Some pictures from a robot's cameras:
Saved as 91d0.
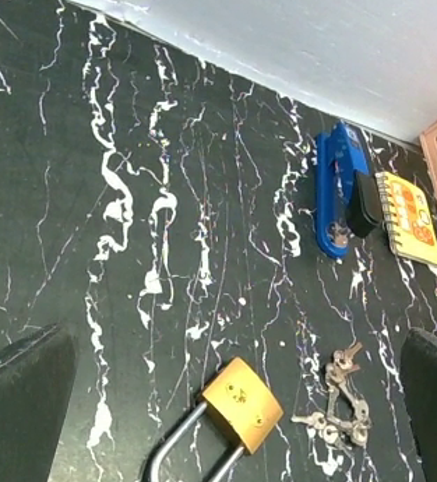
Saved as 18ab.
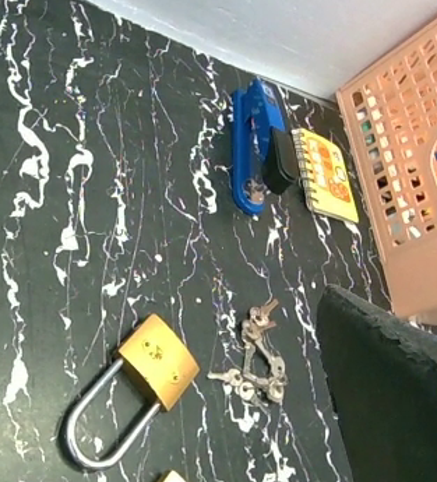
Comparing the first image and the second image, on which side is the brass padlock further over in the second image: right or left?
left
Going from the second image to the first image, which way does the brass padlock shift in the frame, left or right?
right
